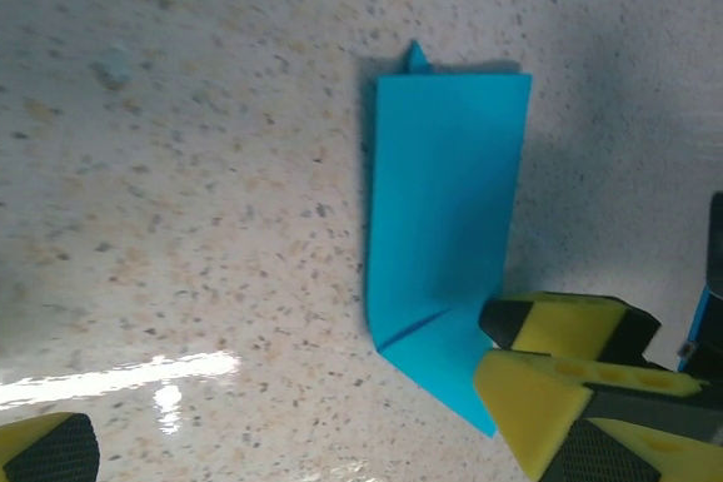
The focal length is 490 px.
Question: How should I move, left or right, to get my gripper in line with the teal paper at <449, 129>? Reply in plain English.
Answer: To grasp the teal paper at <449, 129>, the jaws have to slide right.

Question: How far to go forward till I'm level with the teal paper at <449, 129>, in inches? A rough figure will do. Reply in plain English.
Answer: The axial distance from the jaws to the teal paper at <449, 129> is 5 inches.

